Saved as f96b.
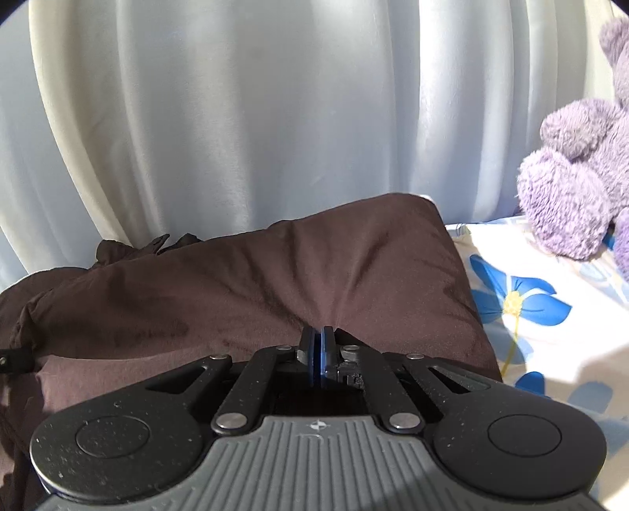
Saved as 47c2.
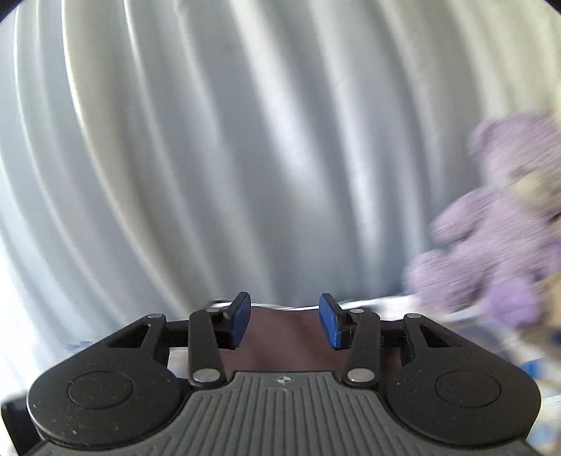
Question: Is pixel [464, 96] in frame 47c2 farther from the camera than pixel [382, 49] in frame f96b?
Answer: yes

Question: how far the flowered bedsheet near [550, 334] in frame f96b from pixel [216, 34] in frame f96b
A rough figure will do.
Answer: around 16 inches

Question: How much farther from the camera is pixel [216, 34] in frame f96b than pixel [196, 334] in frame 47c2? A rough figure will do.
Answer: 6 inches

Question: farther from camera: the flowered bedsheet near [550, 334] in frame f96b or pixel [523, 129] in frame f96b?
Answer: pixel [523, 129] in frame f96b

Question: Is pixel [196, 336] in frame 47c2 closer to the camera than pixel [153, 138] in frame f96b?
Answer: yes

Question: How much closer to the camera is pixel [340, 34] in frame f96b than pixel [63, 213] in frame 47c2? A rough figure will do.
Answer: 9 inches

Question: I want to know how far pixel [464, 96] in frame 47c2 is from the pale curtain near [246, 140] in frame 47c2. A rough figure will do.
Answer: around 17 inches

